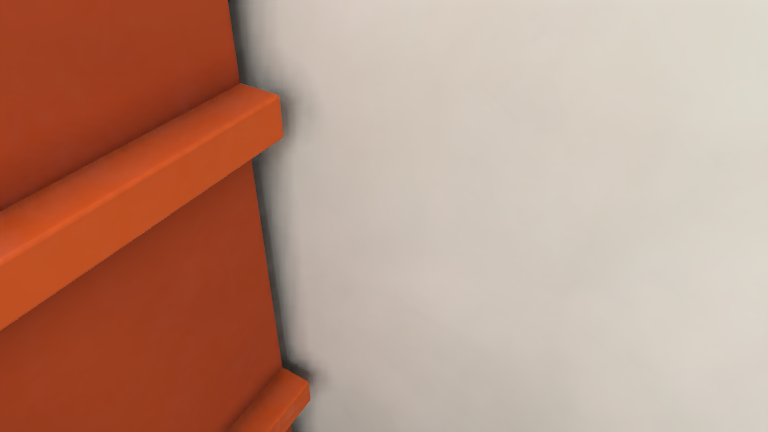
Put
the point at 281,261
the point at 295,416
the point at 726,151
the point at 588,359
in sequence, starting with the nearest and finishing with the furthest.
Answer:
the point at 726,151
the point at 588,359
the point at 281,261
the point at 295,416

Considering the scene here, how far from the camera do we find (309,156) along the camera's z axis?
62.2cm

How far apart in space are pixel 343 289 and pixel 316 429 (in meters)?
0.408

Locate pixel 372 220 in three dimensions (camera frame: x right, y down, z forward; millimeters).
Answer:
(-13, 5, 625)

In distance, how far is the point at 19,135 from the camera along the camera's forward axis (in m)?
0.388

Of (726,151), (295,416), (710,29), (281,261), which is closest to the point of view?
(710,29)

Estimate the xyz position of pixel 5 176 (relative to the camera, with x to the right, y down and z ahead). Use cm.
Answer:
(-26.7, -2.8, 38.9)

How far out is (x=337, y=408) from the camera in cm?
91.6

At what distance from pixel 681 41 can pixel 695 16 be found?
0.057 feet

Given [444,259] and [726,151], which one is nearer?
[726,151]

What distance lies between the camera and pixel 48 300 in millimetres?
453

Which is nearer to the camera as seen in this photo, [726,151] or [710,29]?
[710,29]

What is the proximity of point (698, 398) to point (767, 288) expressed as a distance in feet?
0.487

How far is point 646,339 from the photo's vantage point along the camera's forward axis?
1.703 feet

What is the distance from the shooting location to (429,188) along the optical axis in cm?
55.6

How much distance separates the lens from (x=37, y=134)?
39.9 centimetres

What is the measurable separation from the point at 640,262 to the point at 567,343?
0.446 feet

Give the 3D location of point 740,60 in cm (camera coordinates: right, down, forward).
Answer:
(23.3, -10.2, 36.1)

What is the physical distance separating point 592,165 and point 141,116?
1.256ft

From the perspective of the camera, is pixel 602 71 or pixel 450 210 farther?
pixel 450 210

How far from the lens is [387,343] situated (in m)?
0.740

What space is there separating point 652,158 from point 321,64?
0.311 meters

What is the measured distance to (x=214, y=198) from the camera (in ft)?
1.938
